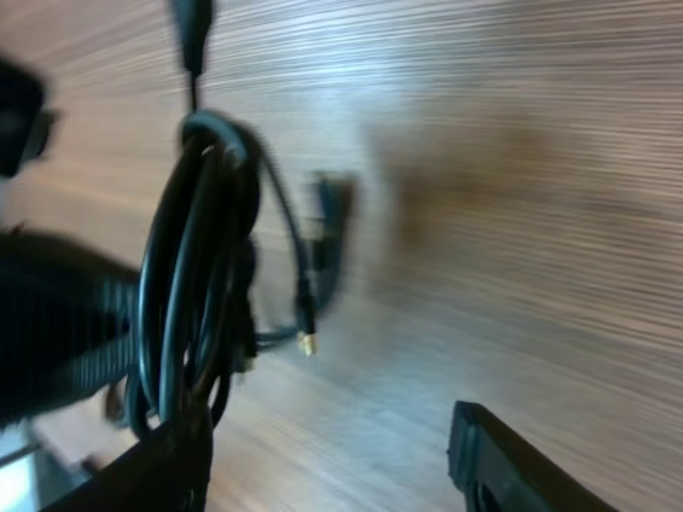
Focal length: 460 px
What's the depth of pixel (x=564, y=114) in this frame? 7.3 inches
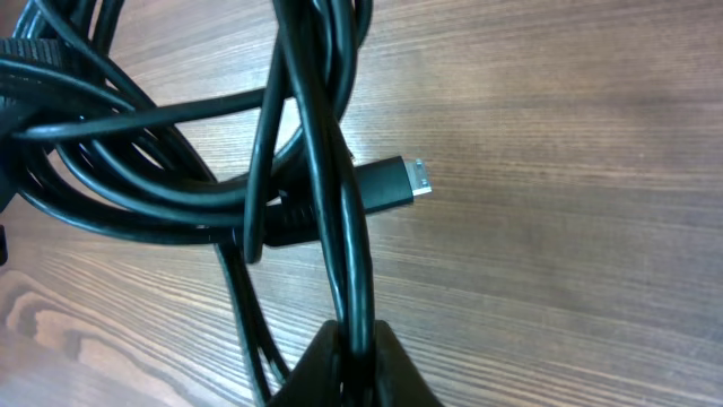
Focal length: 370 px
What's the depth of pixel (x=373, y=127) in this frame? 12.0 inches
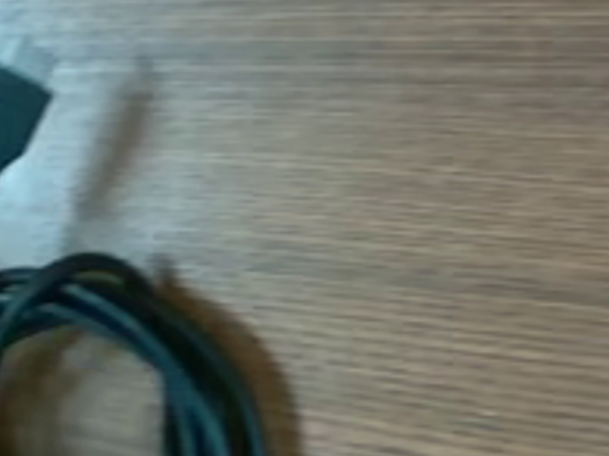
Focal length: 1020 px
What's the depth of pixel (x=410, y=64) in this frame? 11.2 inches
